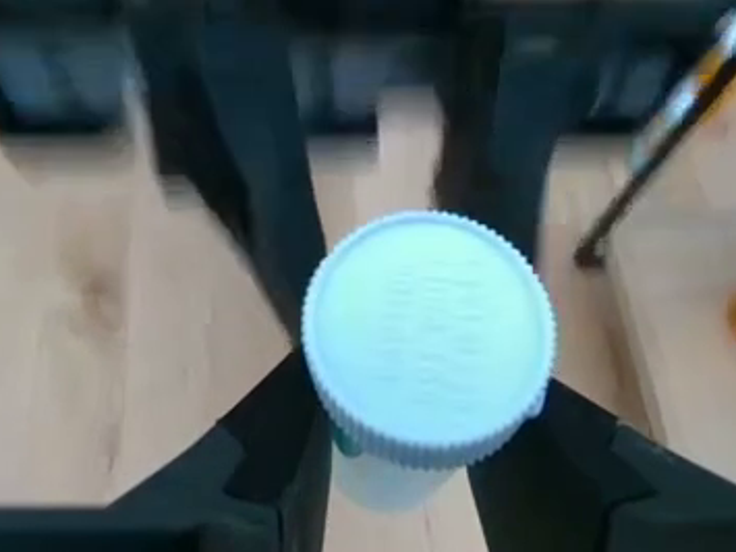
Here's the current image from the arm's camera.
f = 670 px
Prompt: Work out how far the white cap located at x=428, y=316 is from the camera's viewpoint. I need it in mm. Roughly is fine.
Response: Relative to the camera, the white cap located at x=428, y=316 sits at a depth of 71 millimeters.

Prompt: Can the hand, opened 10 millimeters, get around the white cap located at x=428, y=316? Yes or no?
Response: no

